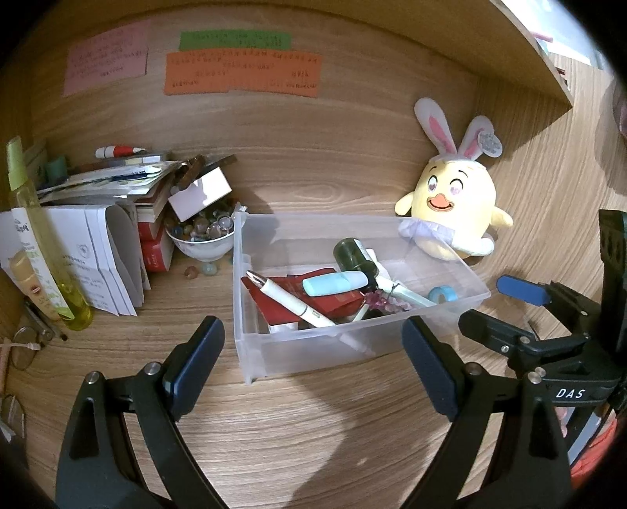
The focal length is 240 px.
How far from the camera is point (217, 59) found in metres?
0.213

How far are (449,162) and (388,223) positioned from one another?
0.497ft

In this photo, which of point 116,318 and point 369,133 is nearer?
point 116,318

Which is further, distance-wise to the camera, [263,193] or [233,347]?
[263,193]

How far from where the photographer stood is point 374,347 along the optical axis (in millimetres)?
203

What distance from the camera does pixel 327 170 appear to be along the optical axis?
0.362 meters

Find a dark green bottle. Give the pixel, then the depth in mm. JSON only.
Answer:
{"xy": [352, 254], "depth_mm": 285}

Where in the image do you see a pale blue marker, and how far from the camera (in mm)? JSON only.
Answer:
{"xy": [335, 282], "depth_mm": 231}

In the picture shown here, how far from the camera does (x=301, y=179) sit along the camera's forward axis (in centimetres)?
35.8

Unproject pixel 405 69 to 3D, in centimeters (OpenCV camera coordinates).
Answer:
(14.8, -29.4, 28.0)

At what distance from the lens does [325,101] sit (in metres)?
0.294

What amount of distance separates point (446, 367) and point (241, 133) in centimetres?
33.3

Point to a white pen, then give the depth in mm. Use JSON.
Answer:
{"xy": [291, 301], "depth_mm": 182}

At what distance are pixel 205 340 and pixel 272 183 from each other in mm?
296

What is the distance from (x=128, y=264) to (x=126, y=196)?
7.5cm

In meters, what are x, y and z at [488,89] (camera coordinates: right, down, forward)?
(0.336, -0.316, 0.287)

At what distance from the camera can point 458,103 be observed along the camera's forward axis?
1.088 feet

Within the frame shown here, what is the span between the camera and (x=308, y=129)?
0.313m

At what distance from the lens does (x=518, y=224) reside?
30.0cm

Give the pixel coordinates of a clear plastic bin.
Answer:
[250, 297]

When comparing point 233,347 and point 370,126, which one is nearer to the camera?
point 233,347

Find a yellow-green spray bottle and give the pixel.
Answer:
[43,250]
